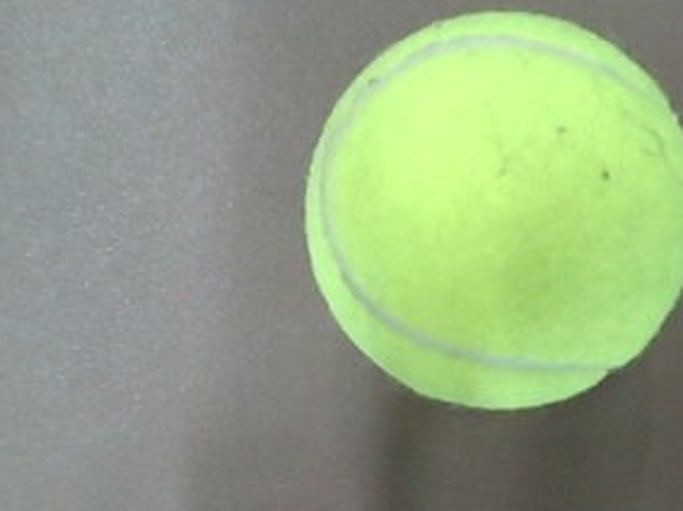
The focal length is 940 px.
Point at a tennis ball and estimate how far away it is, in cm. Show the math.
Location: (505, 196)
Edges: (503, 13), (503, 408)
Apparent span = 408 - 13 = 395 px
True span ~ 5.9 cm
Distance = focal length * true span / apparent span = 940 * 5.9 / 395 = 14.0 cm
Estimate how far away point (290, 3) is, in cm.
17.7
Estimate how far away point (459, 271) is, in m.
0.132
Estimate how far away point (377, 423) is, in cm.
18.7
